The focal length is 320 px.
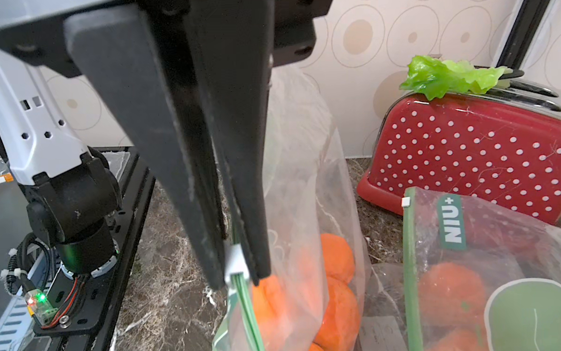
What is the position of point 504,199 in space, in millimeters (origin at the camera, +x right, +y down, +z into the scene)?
(302, 33, 441)

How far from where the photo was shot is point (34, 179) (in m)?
0.302

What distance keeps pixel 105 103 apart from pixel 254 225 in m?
0.051

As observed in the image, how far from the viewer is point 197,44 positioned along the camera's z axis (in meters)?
0.080

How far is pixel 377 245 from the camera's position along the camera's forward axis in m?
0.483

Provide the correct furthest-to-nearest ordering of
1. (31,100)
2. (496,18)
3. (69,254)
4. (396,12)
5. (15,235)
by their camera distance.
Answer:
(496,18), (396,12), (15,235), (69,254), (31,100)

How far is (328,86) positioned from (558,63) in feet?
1.359

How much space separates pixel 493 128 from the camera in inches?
16.32

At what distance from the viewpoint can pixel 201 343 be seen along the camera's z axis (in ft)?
1.108

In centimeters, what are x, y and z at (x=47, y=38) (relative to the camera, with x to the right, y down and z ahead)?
(-6.0, -3.3, 8.1)

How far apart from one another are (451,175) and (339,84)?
0.997 ft

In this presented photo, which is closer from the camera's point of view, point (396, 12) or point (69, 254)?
point (69, 254)

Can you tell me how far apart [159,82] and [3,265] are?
0.490 meters

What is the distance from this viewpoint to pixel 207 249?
3.66 inches

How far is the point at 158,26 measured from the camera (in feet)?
0.284

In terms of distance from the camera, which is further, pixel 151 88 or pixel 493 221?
pixel 493 221

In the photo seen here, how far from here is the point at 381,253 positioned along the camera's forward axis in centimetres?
46.9
